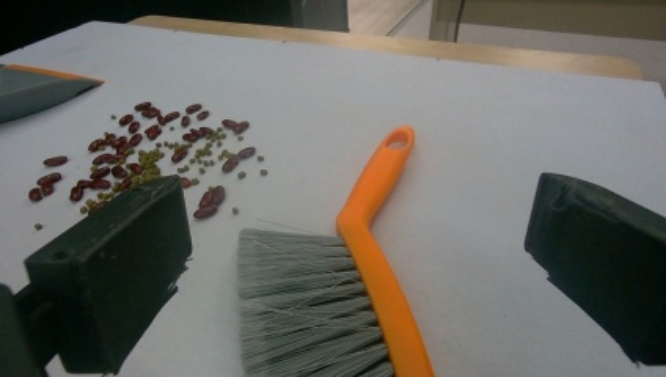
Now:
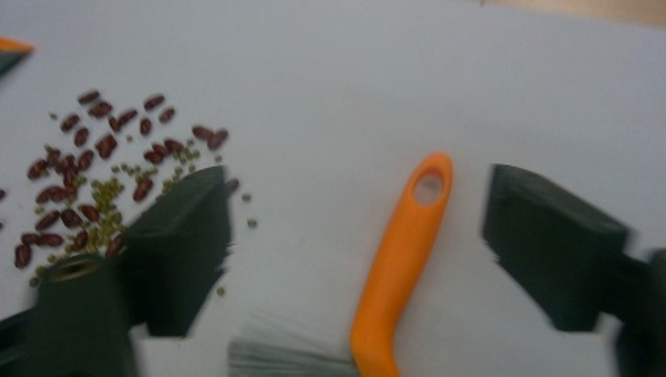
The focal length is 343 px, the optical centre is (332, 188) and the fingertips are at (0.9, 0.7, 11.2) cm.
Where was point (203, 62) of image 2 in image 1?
[233, 87]
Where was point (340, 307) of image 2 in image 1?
[330, 214]
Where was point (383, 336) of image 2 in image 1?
[364, 218]
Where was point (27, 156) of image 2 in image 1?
[89, 138]
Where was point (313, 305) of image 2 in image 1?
[309, 215]
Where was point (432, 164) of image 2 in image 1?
[401, 130]
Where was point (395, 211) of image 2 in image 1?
[372, 155]
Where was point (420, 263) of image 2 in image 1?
[391, 182]
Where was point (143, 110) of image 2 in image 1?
[185, 113]
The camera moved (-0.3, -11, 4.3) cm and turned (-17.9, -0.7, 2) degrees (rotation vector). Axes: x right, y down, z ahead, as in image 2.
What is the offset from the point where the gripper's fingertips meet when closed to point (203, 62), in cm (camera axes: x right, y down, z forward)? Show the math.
Same point in image 1: (233, 87)
Lens distortion: small
Without the rotation = (233, 87) rotated by (17.9, 0.7, -2) degrees = (216, -41)
Shift in y = -41 - 62 = -103 px
Pixels from centre = -41 - 188 = -229 px
Depth = (focal length · move down - pixels from centre · move ahead) / shift = (343 · (-11) - (-229) · 4.3) / (-103) = (-3773 - (-984.7)) / (-103) = -2788.3 / (-103) = 27.1 cm
Right of the camera = (x - centre x) · depth / focal length = (203 - 332) · 27.1 / 343 = -10.2 cm
Down from the camera = (y - centre y) · depth / focal length = (62 - 188) · 27.1 / 343 = -10.0 cm
Offset = (right, down, depth) - fingertips = (-10.2, -10.0, 27.1) - (0.9, 0.7, 11.2) = (-11.1, -10.7, 15.9) cm
Would closing now pinch that exact spot? no
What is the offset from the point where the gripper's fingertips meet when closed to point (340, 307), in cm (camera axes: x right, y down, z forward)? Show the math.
Same point in image 1: (330, 214)
Lens distortion: small
Without the rotation = (330, 214) rotated by (17.9, 0.7, -2) degrees = (333, 105)
Shift in y = 105 - 307 = -202 px
Pixels from centre = 105 - 188 = -83 px
Depth = (focal length · move down - pixels from centre · move ahead) / shift = (343 · (-11) - (-83) · 4.3) / (-202) = (-3773 - (-356.9)) / (-202) = -3416.1 / (-202) = 16.9 cm
Right of the camera = (x - centre x) · depth / focal length = (340 - 332) · 16.9 / 343 = 0.4 cm
Down from the camera = (y - centre y) · depth / focal length = (307 - 188) · 16.9 / 343 = 5.9 cm
Offset = (right, down, depth) - fingertips = (0.4, 5.9, 16.9) - (0.9, 0.7, 11.2) = (-0.5, 5.2, 5.7) cm
Would closing now pinch that exact spot? no
